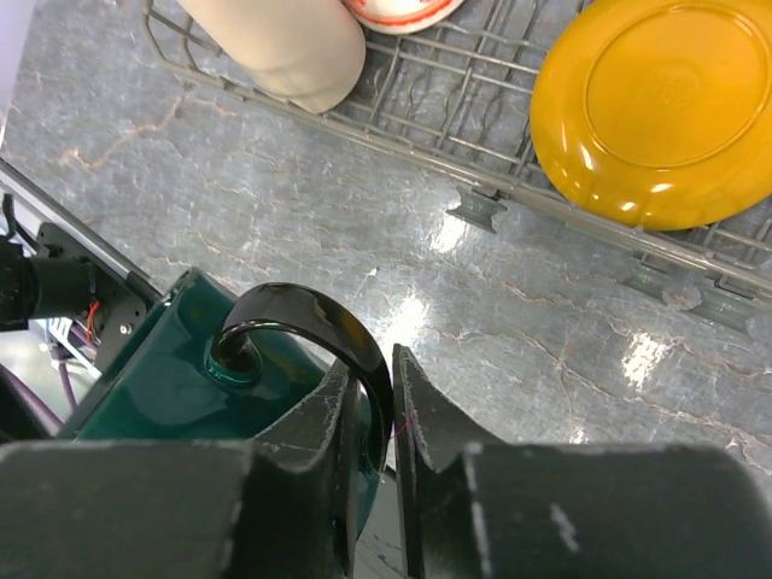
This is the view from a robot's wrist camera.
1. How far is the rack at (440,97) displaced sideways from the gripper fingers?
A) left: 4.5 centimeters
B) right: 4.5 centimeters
B) right: 4.5 centimeters
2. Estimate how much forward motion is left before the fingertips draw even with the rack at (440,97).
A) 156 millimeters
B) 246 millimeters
B) 246 millimeters
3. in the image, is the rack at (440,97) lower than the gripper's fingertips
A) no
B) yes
A) no
